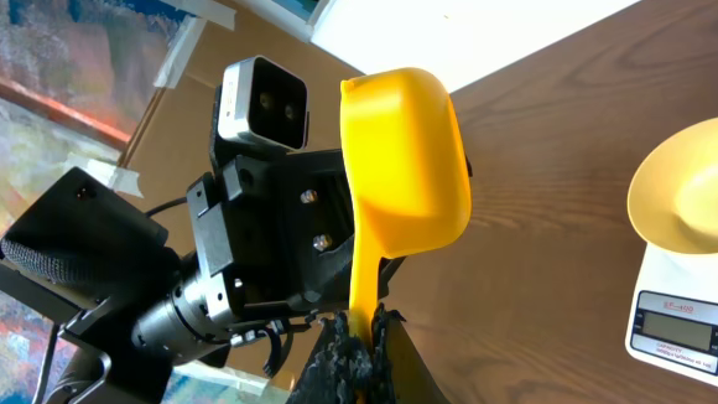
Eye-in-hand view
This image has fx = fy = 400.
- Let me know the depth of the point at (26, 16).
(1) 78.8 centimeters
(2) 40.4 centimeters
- (1)
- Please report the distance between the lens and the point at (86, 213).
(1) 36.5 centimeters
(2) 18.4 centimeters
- (2)
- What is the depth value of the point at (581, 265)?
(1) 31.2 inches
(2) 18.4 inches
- (2)
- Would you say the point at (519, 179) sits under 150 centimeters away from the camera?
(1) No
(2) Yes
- (2)
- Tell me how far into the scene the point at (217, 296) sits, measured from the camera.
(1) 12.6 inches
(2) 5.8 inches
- (2)
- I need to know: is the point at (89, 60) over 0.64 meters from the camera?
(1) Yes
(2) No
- (1)
